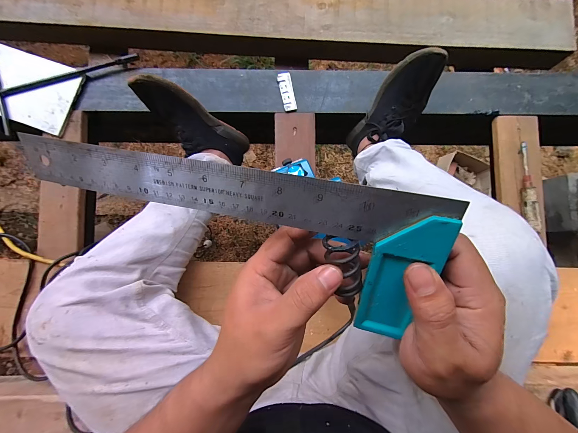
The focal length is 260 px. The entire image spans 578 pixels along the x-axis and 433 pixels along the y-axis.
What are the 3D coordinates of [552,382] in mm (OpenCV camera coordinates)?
(497, 314, 494)

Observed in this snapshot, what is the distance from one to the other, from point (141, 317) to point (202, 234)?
0.191 metres

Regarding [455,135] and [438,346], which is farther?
[455,135]

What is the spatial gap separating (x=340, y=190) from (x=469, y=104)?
0.632 m

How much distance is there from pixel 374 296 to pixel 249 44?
28.39 inches

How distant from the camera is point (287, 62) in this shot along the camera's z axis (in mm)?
712

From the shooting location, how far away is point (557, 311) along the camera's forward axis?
1.805 feet

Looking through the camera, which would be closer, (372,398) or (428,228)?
(428,228)

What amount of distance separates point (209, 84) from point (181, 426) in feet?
2.006

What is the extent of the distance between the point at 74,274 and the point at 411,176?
492mm

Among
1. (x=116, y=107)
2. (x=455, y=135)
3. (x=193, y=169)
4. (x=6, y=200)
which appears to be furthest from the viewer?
(x=6, y=200)

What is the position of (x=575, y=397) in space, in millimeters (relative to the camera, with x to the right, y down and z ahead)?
(506, 319, 461)

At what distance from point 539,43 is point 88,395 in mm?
1118

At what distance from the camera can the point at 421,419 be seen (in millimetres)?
256

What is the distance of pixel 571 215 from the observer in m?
1.308

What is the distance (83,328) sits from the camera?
1.063 ft

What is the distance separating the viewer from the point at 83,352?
1.034 ft

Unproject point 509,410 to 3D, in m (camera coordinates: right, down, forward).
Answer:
(0.154, 0.136, 0.182)

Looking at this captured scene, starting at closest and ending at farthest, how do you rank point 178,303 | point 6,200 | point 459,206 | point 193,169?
point 459,206, point 193,169, point 178,303, point 6,200

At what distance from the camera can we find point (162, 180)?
17.7 centimetres

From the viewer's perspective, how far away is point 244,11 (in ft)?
2.149

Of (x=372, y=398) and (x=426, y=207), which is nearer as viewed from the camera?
(x=426, y=207)

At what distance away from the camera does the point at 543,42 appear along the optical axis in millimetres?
643
